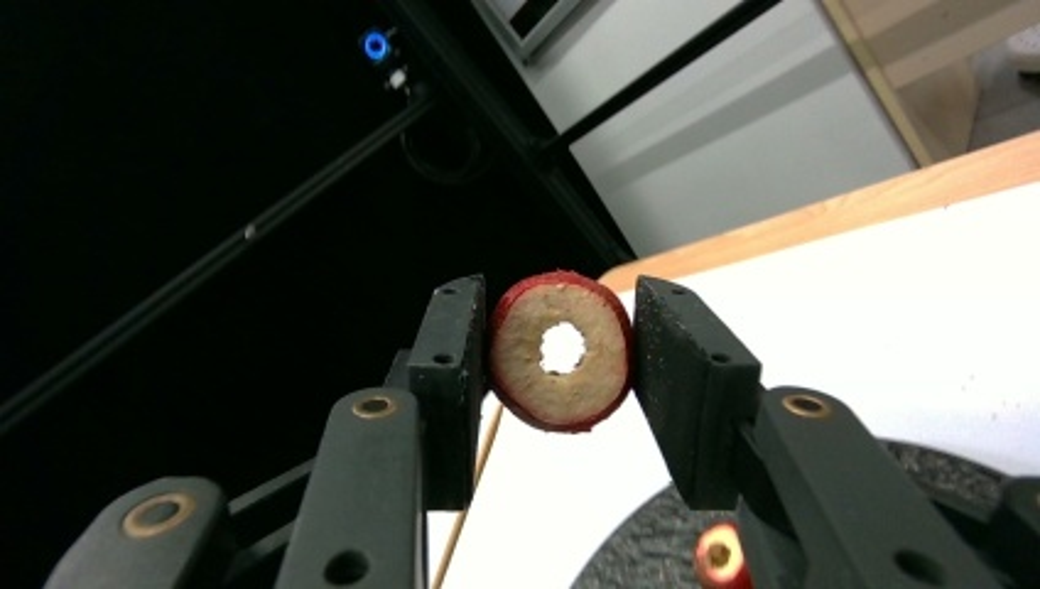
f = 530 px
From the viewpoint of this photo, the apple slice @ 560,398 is 10 cm away.
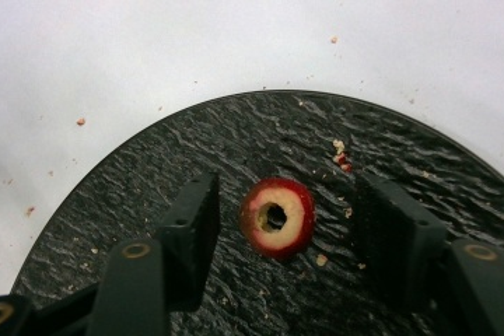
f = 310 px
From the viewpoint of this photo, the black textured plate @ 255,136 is 13 cm away.
